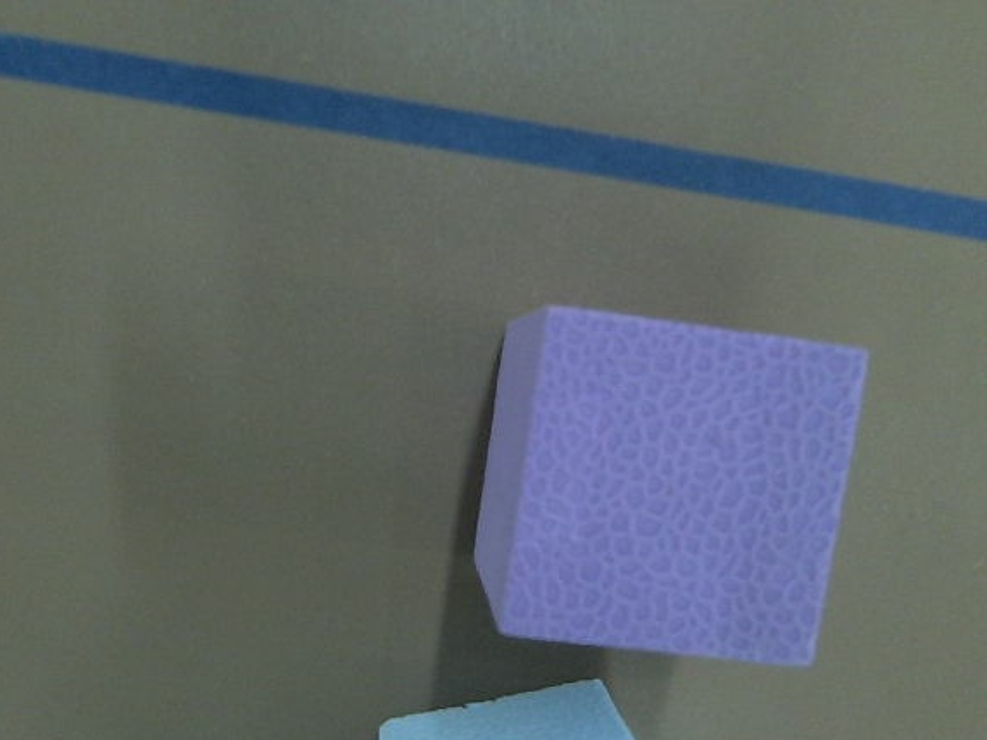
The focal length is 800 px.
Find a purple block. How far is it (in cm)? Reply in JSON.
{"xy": [668, 499], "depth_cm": 14.6}
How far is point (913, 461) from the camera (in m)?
0.211
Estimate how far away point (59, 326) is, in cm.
19.8
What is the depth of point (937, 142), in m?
0.204
